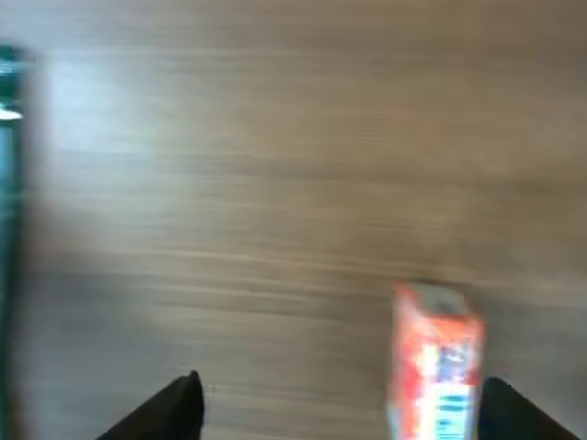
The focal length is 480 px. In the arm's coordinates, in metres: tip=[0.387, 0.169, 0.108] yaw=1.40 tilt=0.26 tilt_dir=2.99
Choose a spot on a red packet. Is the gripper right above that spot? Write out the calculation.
Red packet: pixel (436, 303)
Where the gripper would land: (343, 255)
Gap right in the picture ≈ 0.038 m
Gap up in the picture ≈ -0.013 m
Picture right, in the arm's axes = (cos(yaw), sin(yaw)) = (cos(1.40), sin(1.40)) = (0.170, 0.985)
Picture up, in the arm's axes = (-sin(yaw), cos(yaw)) = (-0.985, 0.170)
Move = gap right × picture right + gap up × picture up = 0.038 × (0.170, 0.985) + (-0.013) × (-0.985, 0.170) = (0.019, 0.035) m
Target = tip + move = (0.387, 0.169) + (0.019, 0.035) = (0.406, 0.204) m
Length of the move = √(0.019² + 0.035²) = 0.040 m
Lined up (within 0.02 m)? 0.040 ≥ 0.02, so no
